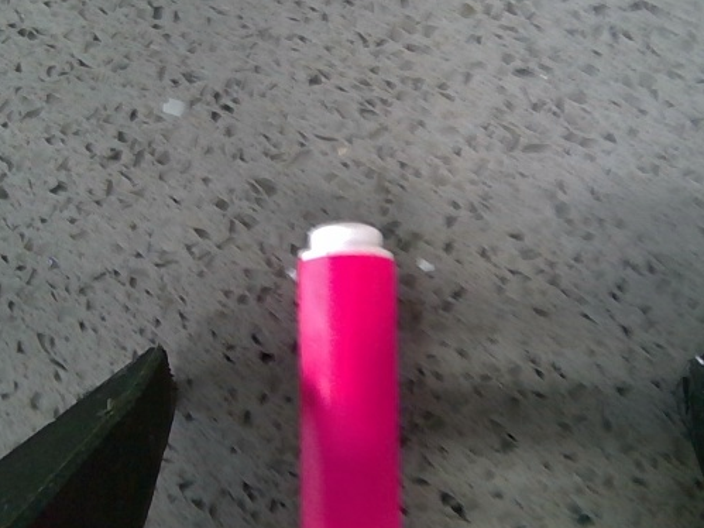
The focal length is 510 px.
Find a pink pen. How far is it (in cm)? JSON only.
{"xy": [344, 266], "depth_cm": 8.5}
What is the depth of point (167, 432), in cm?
9.1
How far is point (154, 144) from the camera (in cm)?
10.6
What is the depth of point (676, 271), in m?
0.098
